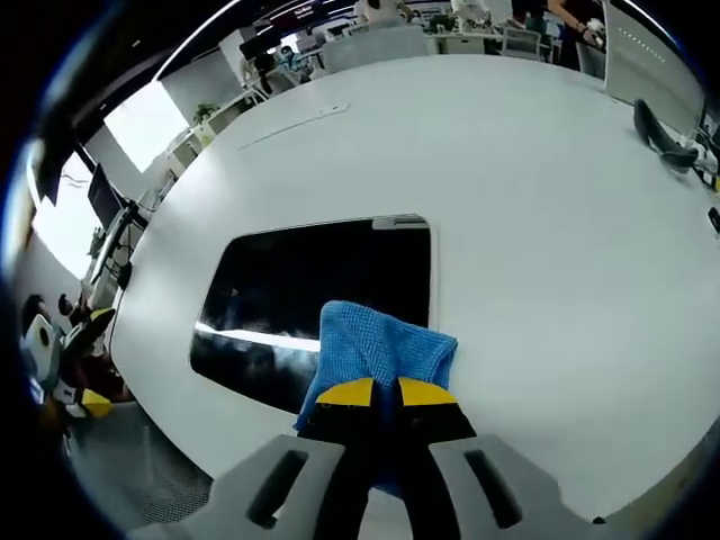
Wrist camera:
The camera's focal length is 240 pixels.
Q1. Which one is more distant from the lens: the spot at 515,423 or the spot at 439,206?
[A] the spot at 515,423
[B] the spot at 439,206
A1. B

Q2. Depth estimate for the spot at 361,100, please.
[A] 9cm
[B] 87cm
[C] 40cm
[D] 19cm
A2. C

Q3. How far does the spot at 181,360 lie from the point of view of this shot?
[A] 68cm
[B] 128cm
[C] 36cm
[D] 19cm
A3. D

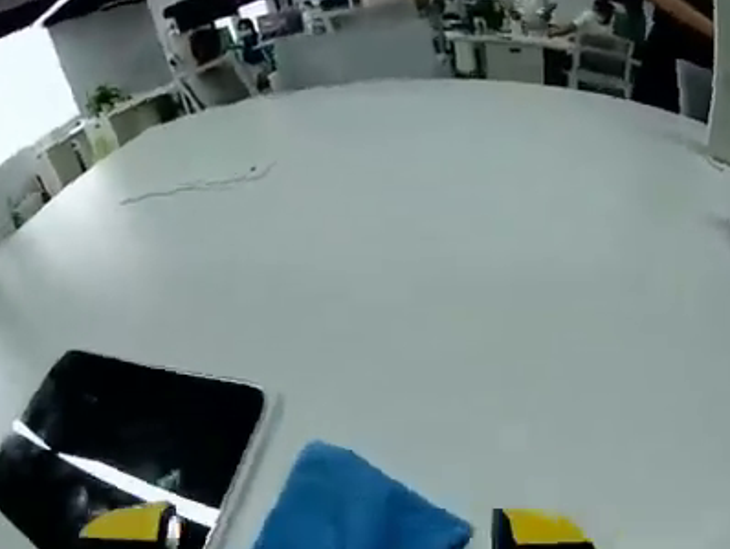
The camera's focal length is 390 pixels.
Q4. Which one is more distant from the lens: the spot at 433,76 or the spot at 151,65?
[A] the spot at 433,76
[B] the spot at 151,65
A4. B

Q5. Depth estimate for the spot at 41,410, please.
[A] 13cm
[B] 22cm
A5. B

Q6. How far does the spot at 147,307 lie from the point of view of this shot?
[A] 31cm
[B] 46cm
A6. A

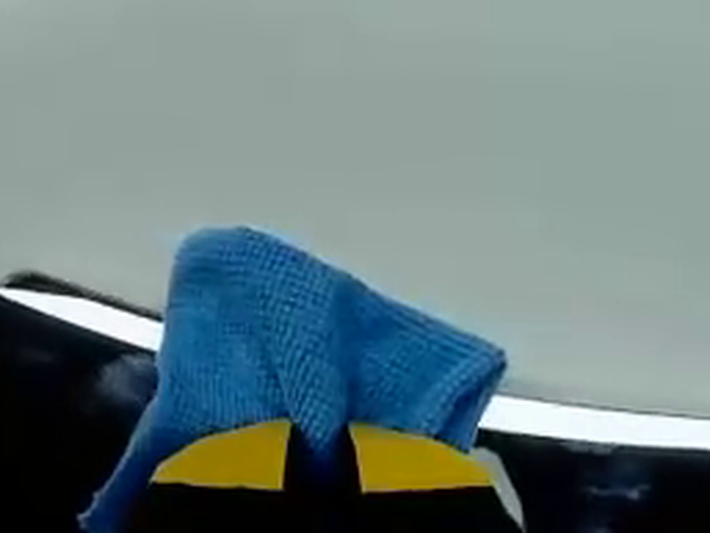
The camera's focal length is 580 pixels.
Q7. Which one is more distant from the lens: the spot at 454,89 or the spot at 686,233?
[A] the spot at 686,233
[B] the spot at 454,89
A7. B

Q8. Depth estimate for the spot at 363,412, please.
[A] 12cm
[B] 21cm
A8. A

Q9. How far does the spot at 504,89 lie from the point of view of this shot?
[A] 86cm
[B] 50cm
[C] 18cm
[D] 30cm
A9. C

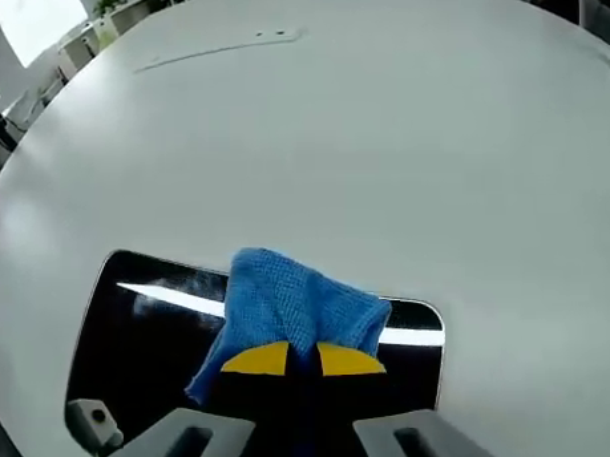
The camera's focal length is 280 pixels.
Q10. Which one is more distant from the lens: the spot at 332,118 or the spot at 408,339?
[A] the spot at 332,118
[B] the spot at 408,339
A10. A

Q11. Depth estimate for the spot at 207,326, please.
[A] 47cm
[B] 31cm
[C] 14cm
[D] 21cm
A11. C

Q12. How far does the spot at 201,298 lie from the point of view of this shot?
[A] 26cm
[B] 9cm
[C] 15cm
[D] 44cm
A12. C

